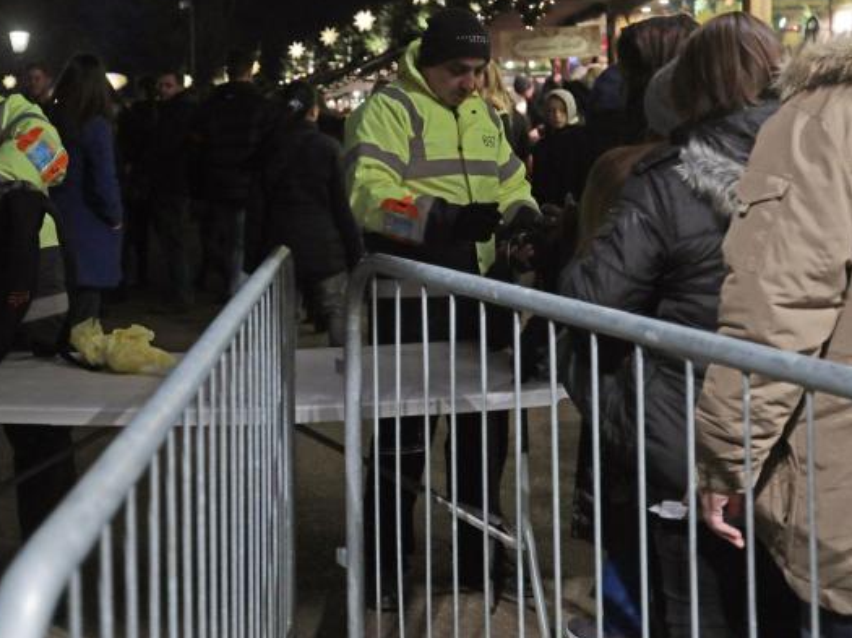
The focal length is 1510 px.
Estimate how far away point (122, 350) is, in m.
4.60
